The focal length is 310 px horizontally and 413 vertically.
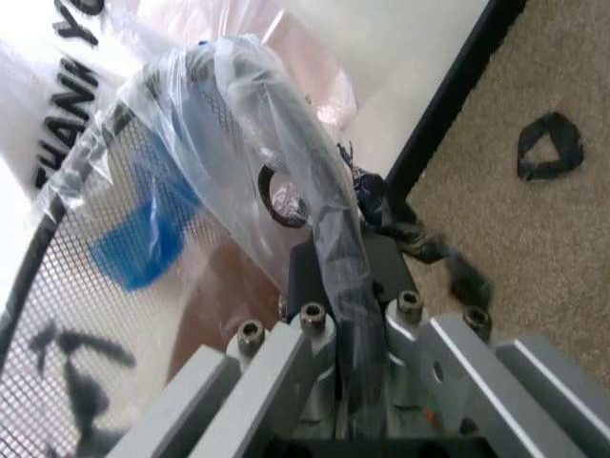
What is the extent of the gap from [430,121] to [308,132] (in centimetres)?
39.4

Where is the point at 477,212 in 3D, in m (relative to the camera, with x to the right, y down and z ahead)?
(0.231, -0.018, 0.406)

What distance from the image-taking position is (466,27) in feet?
1.33

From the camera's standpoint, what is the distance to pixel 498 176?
1.294 ft

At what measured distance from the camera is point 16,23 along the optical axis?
270mm

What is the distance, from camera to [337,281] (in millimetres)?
99

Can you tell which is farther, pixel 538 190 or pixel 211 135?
pixel 538 190

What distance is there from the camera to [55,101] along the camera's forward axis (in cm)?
31.0

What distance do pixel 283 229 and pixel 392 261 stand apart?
5.7cm

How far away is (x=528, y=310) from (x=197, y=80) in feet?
1.25

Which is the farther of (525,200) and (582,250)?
(525,200)

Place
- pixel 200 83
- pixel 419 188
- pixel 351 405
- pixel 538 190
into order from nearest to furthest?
pixel 351 405 < pixel 200 83 < pixel 538 190 < pixel 419 188

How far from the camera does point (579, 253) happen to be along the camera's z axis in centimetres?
31.6

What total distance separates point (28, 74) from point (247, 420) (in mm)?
373

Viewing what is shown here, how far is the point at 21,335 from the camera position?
0.16 metres

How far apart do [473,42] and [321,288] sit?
0.43 meters

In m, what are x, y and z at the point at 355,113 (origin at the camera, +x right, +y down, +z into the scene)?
(0.053, -0.091, 0.318)

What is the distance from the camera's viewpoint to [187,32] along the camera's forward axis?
28.3 centimetres

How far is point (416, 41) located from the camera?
1.293 ft

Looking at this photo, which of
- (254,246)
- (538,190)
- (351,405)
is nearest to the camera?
(351,405)

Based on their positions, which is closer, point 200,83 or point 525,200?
point 200,83

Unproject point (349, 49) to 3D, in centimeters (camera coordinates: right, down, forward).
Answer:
(5.6, -16.5, 37.3)

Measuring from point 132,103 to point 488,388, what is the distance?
0.17m
